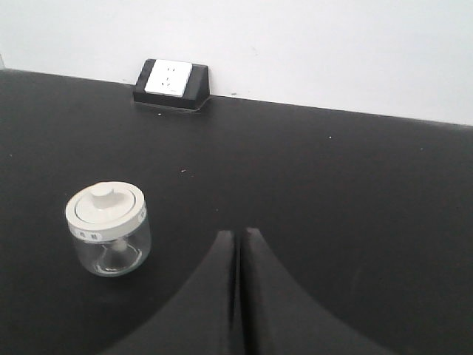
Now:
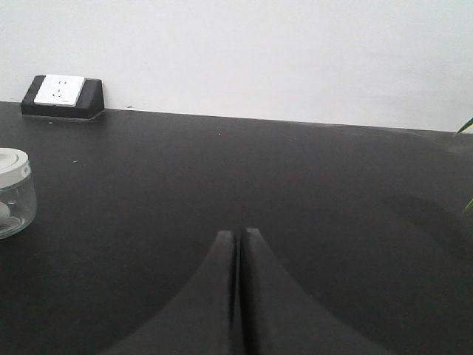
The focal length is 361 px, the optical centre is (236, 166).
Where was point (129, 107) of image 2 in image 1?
[234, 94]
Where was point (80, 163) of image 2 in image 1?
[188, 172]
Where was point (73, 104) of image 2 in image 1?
[181, 95]
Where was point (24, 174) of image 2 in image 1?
[140, 219]
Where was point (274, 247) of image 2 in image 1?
[397, 325]
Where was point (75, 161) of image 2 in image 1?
[183, 169]
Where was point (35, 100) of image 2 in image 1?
[146, 89]
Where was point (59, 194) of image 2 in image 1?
[170, 215]
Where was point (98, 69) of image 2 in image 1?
[205, 54]
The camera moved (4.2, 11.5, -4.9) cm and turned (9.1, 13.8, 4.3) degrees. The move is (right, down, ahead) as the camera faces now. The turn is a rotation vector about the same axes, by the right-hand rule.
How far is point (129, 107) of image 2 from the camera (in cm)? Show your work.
Match in image 1: (234, 94)
Lens distortion: small
Without the rotation = (234, 94) rotated by (-9.1, -13.8, -4.3) degrees = (143, 155)
Disparity in y = 155 - 107 = 48 px
Pixels from centre = 155 - 166 = -11 px
Depth = (focal length · move down - pixels from centre · move ahead) / disparity = (361 · 11.5 - (-11) · (-4.9)) / 48 = (4151.5 - 53.9) / 48 = 4097.6 / 48 = 85.4 cm
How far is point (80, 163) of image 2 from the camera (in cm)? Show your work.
Match in image 1: (188, 172)
Lens distortion: small
Without the rotation = (188, 172) rotated by (-9.1, -13.8, -4.3) degrees = (96, 240)
Disparity in y = 240 - 163 = 77 px
Pixels from centre = 240 - 166 = 74 px
Depth = (focal length · move down - pixels from centre · move ahead) / disparity = (361 · 11.5 - 74 · (-4.9)) / 77 = (4151.5 - (-362.6)) / 77 = 4514.1 / 77 = 58.6 cm
